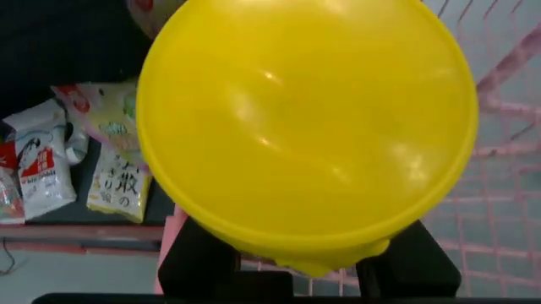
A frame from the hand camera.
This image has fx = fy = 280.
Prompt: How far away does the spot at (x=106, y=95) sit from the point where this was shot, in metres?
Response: about 0.303 m

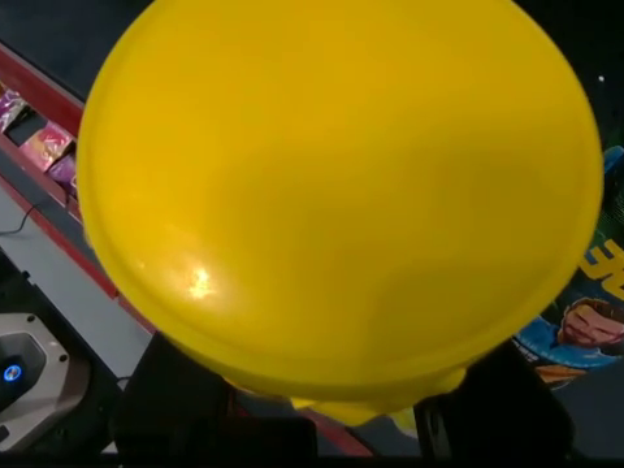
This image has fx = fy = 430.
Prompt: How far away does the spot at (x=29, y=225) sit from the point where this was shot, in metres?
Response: about 1.357 m

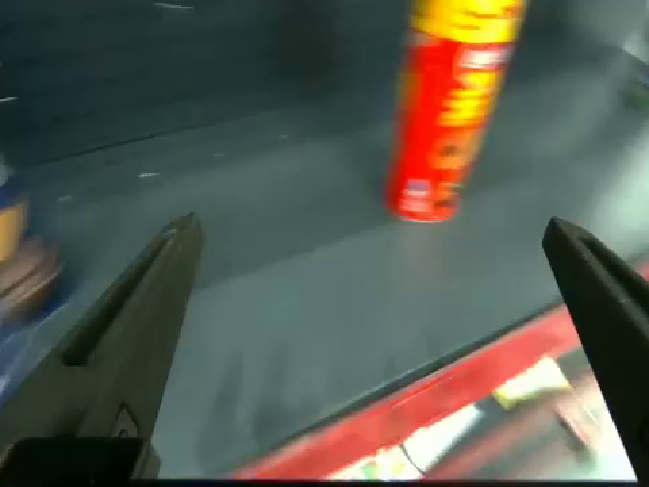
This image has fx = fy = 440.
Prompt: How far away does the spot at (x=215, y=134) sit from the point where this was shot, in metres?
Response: about 0.442 m

